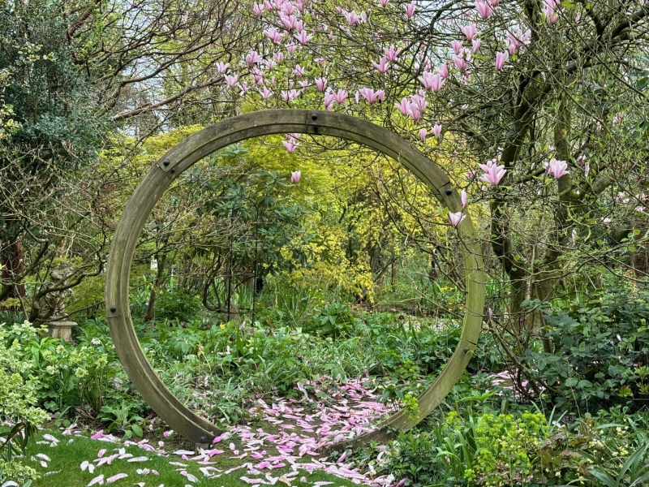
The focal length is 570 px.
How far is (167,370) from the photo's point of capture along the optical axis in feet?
14.8

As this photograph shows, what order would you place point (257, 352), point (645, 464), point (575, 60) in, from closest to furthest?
point (645, 464) → point (575, 60) → point (257, 352)

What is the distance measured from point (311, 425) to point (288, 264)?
130 inches

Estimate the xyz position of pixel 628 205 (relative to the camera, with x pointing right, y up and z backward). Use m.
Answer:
(1.86, 0.23, -3.46)

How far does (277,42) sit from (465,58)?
134 cm

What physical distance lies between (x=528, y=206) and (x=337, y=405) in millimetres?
2117

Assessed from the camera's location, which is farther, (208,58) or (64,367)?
(208,58)

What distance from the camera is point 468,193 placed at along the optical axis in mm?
3611

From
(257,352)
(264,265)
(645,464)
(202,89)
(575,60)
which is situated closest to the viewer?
(645,464)

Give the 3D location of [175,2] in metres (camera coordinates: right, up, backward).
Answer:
(-2.04, 3.31, -7.76)

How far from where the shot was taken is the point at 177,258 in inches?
303

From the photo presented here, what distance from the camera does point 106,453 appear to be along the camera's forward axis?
3.32 m

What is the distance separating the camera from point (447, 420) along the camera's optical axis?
2885 millimetres

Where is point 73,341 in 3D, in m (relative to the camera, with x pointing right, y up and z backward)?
(-2.42, -0.94, -5.46)

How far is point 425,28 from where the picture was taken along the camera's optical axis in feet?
12.6

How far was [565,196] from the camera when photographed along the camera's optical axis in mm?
4051

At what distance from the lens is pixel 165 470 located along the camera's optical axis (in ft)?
10.4

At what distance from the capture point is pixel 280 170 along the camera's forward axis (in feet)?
22.1

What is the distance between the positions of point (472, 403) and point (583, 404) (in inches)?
28.5

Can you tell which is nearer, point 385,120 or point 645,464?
point 645,464

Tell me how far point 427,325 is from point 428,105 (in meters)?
2.68

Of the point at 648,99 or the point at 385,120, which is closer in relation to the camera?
the point at 648,99

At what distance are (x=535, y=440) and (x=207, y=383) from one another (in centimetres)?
263
